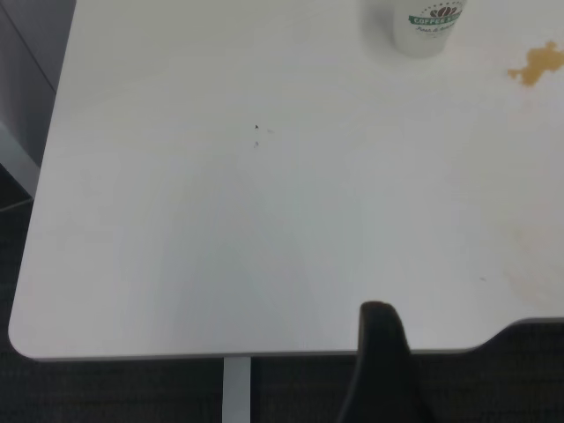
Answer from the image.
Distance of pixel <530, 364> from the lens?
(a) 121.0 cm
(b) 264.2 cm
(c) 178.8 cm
a
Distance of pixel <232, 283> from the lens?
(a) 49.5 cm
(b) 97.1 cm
a
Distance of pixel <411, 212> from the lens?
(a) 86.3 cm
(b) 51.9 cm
b
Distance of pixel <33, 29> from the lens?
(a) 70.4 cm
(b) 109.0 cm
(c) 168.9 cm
a
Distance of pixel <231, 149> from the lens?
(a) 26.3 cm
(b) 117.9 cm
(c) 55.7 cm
c
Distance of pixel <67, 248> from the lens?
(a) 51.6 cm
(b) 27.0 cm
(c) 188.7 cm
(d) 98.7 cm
a
